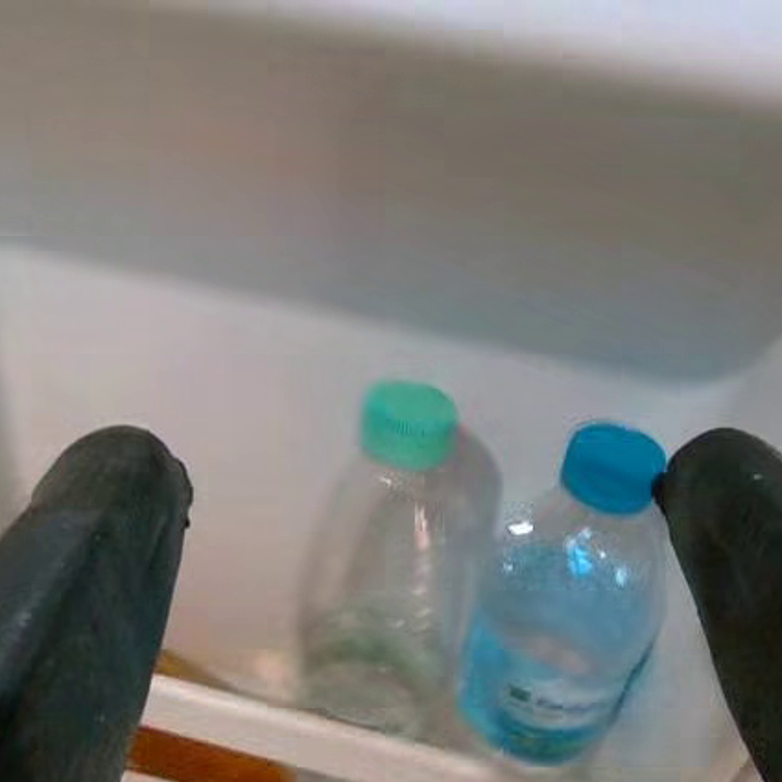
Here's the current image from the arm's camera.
A grasp on the green cap @ (408,419) requires a jaw opening of about 3.0 cm.
The camera is separated from the green cap @ (408,419) by 23.5 cm.
